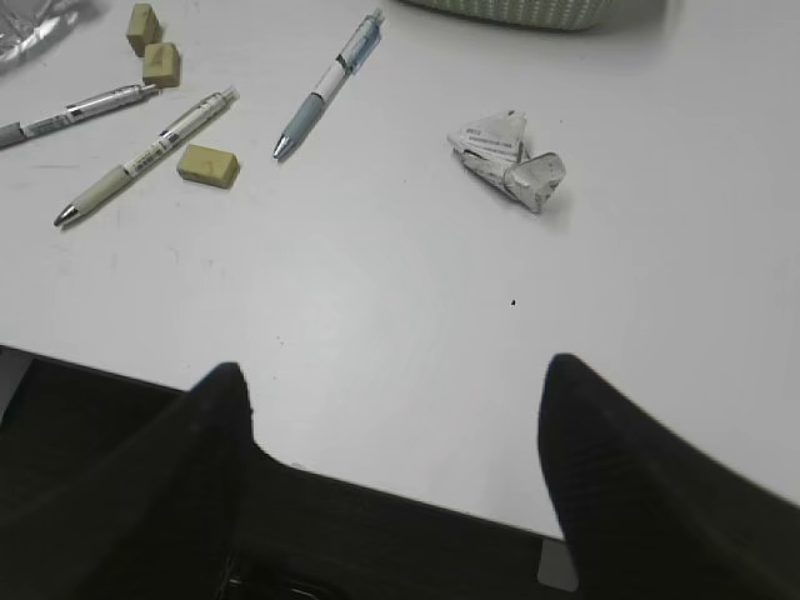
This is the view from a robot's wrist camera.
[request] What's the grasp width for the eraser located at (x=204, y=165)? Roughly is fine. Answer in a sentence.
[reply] In reality, the eraser located at (x=204, y=165) is 23 mm wide.
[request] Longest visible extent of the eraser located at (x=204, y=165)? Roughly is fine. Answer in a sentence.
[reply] At its longest, the eraser located at (x=204, y=165) measures roughly 35 mm.
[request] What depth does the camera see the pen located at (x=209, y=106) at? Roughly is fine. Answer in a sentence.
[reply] The range from the camera to the pen located at (x=209, y=106) is 416 mm.
